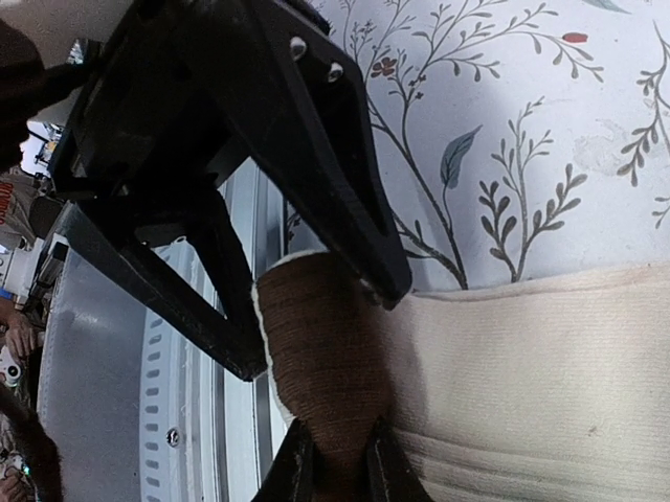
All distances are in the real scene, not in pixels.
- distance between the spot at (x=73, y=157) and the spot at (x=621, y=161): 18 cm.
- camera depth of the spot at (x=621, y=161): 9 cm.
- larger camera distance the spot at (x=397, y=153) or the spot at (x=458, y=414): The spot at (x=397, y=153).
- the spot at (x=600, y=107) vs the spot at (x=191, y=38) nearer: The spot at (x=191, y=38).
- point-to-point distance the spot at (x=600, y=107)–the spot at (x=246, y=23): 12 cm.
